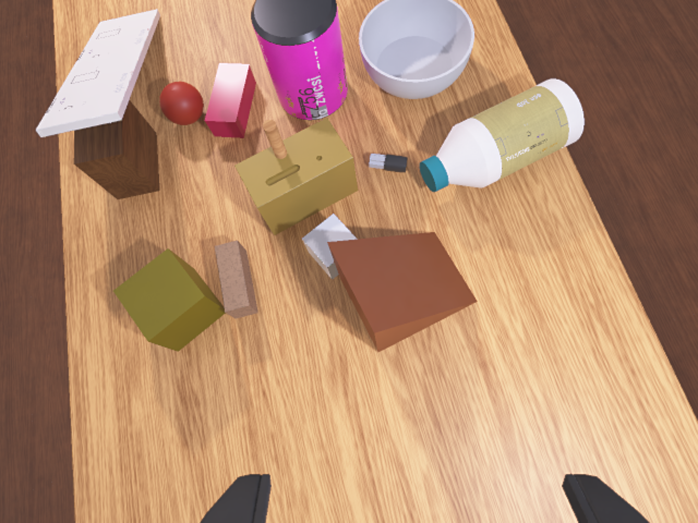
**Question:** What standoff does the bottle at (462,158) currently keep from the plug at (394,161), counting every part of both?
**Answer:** ~2 centimeters.

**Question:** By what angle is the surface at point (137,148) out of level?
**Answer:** ~90°.

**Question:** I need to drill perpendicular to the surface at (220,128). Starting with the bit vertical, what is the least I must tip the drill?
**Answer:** ~90°.

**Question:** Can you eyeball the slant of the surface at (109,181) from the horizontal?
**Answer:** ~90°.

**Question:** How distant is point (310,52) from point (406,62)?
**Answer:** ~14 centimeters.

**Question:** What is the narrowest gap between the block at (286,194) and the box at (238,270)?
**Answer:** ~3 centimeters.

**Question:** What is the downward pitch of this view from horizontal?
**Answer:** ~70°.

